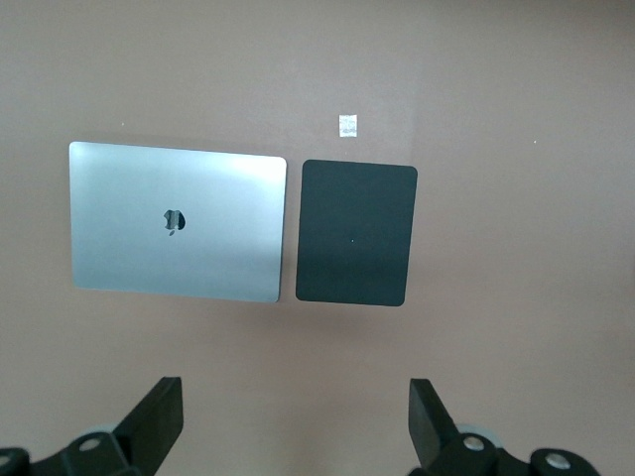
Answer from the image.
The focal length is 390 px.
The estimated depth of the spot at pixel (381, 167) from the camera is 545 mm.
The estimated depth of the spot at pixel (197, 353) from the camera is 590 mm.
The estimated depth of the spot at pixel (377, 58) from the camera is 522 mm.
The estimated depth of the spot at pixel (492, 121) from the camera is 536 mm.
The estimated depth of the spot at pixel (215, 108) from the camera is 533 mm.
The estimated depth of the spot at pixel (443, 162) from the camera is 545 mm.
